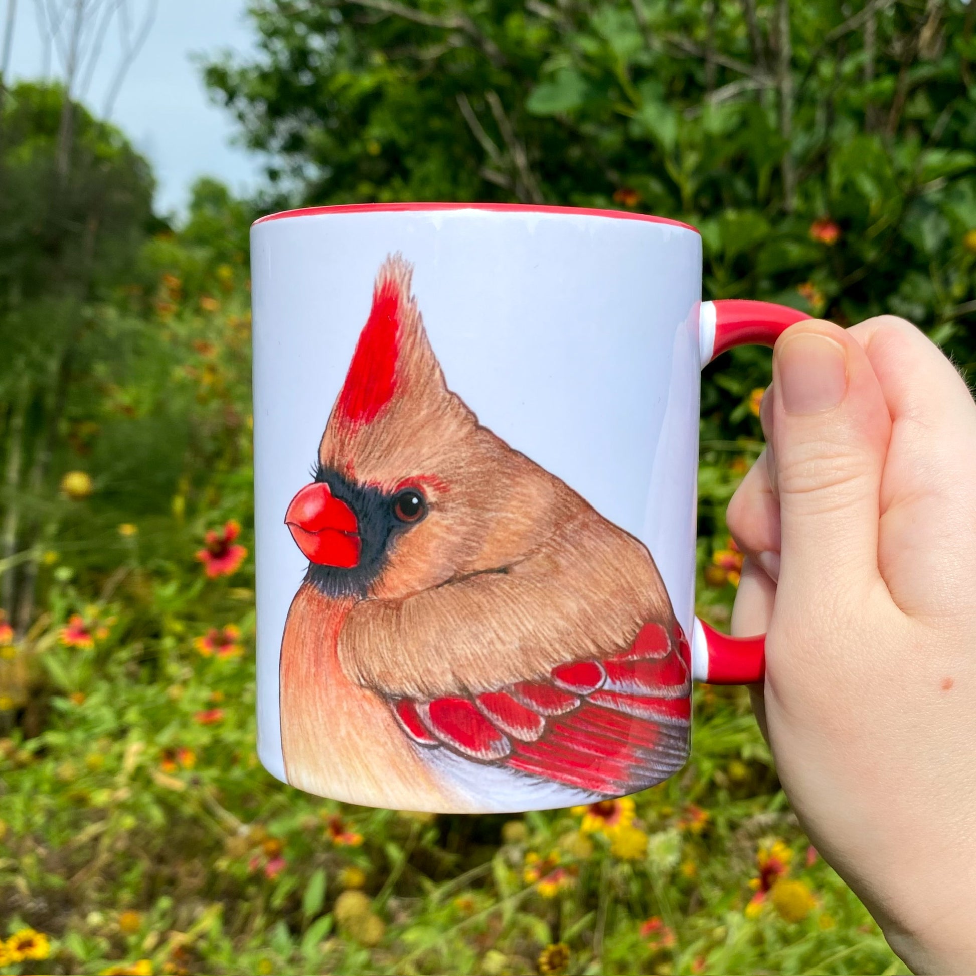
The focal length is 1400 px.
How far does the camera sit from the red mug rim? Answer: Close to 237mm.
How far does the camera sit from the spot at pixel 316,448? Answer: Close to 247mm.
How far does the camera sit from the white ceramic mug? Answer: Close to 241mm.
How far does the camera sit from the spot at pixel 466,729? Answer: Close to 244mm.
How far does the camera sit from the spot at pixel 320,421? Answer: Close to 246mm.
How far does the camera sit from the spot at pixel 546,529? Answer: Close to 241mm.
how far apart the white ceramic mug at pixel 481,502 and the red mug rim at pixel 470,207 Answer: It comes to 50mm.
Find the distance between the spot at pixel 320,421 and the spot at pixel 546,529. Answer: Around 44mm.
